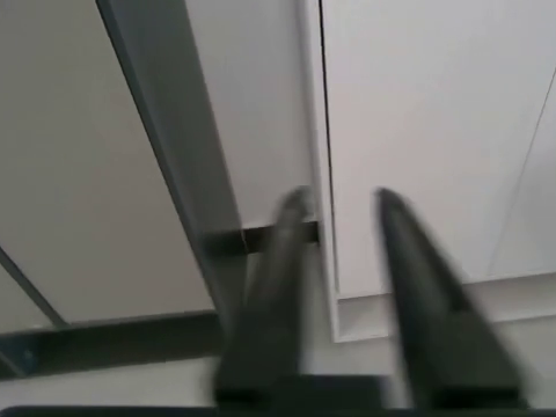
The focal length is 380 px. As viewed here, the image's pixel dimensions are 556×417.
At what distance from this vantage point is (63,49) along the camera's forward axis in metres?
0.211

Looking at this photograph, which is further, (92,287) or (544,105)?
(92,287)

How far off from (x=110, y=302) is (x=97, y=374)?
105 mm

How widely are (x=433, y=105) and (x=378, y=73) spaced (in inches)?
1.71

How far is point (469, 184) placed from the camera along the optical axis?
0.889ft

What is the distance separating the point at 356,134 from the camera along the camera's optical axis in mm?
244

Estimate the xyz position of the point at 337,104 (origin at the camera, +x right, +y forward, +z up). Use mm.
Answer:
(37, 231, 63)

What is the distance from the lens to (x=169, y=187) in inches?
10.71

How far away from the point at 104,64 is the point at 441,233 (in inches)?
10.41

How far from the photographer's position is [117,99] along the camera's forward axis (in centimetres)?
23.0

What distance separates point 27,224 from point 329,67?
0.798 ft

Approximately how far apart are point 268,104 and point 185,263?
0.605 feet

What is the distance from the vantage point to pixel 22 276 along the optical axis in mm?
330

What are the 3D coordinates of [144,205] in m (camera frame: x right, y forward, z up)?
(-0.094, 0.280, 0.002)

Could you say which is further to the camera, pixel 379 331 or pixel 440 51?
pixel 379 331

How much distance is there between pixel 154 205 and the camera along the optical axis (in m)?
0.280

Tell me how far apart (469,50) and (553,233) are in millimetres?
200

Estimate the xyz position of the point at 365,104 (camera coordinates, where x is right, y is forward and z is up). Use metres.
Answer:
(0.054, 0.231, 0.064)

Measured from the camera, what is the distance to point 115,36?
0.680 feet

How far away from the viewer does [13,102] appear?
0.762 feet

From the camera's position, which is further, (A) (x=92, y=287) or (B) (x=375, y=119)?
(A) (x=92, y=287)
